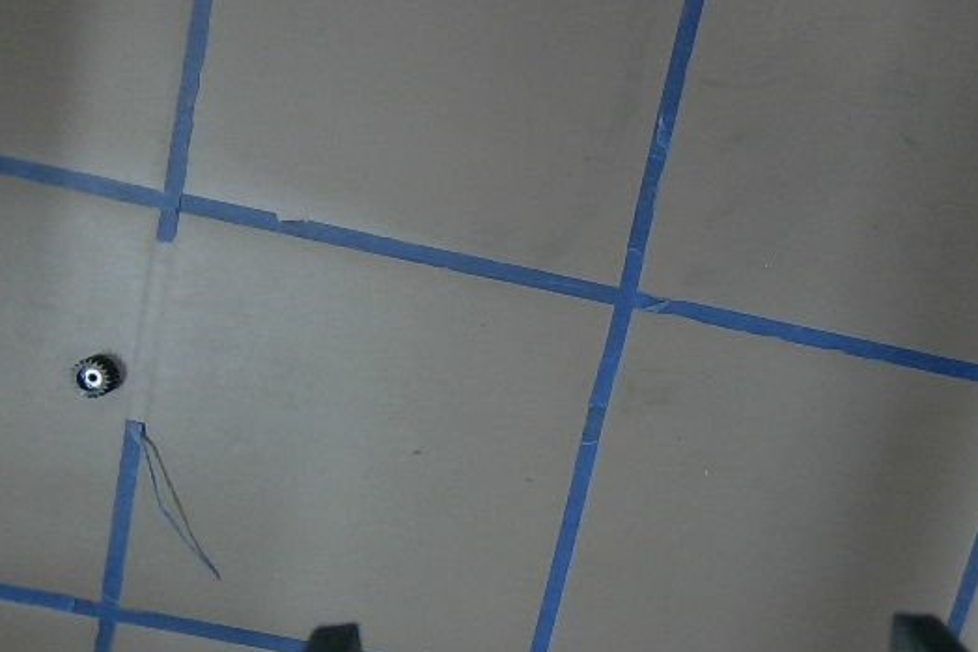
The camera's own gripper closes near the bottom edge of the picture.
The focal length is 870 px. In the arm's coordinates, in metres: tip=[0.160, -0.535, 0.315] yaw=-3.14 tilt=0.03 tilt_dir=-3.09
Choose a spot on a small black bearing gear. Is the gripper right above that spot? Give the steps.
Small black bearing gear: pixel (97, 374)
Spot straight below the gripper: (562, 369)
Offset right in the picture ≈ -0.248 m
Offset up in the picture ≈ 0.004 m
Picture right, in the arm's axes = (cos(yaw), sin(yaw)) = (cos(-3.14), sin(-3.14)) = (-1.000, -0.002)
Picture up, in the arm's axes = (-sin(yaw), cos(yaw)) = (0.002, -1.000)
Move = offset right × picture right + offset up × picture up = -0.248 × (-1.000, -0.002) + 0.004 × (0.002, -1.000) = (0.248, -0.004) m
Target = tip + move = (0.160, -0.535) + (0.248, -0.004) = (0.408, -0.539) m
Distance to move = √(0.248² + (-0.004)²) = 0.248 m
Lined up (within 0.02 m)? 0.248 ≥ 0.02, so no
